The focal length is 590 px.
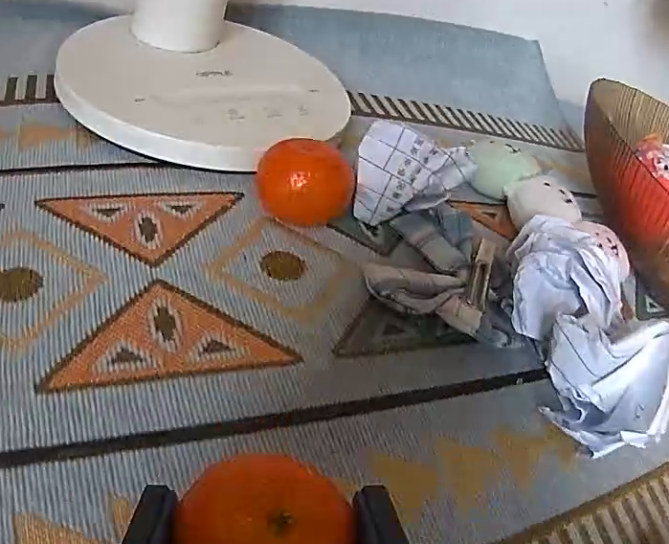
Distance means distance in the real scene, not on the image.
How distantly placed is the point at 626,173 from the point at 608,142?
2.4 cm

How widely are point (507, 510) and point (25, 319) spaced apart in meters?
0.172

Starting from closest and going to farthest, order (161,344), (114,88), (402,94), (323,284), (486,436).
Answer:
(161,344)
(486,436)
(323,284)
(114,88)
(402,94)

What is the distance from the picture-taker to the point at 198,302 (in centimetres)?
20.0

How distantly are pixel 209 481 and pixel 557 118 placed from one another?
47.4cm

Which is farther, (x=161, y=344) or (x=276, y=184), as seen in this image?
(x=276, y=184)

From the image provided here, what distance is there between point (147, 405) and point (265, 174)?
10.9cm

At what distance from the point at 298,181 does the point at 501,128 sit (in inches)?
9.73

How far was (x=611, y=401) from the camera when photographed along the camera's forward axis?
19.0 cm

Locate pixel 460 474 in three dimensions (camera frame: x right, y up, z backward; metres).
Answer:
(0.044, -0.066, -0.186)

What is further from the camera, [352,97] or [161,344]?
[352,97]

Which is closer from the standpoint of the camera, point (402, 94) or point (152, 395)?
point (152, 395)

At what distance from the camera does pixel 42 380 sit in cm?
15.6

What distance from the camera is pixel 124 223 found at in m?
0.215

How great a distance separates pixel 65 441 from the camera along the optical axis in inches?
5.74

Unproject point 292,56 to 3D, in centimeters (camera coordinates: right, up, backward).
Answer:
(-2.2, 13.0, -33.7)

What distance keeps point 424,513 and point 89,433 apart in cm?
10.4

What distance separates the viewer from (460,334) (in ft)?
0.775

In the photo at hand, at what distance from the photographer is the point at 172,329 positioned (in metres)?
0.187

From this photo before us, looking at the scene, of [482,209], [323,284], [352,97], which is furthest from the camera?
[352,97]

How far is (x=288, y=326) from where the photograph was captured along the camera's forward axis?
0.676 feet

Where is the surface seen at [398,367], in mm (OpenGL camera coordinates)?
(24, -34, -211)

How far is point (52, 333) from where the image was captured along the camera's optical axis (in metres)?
0.169
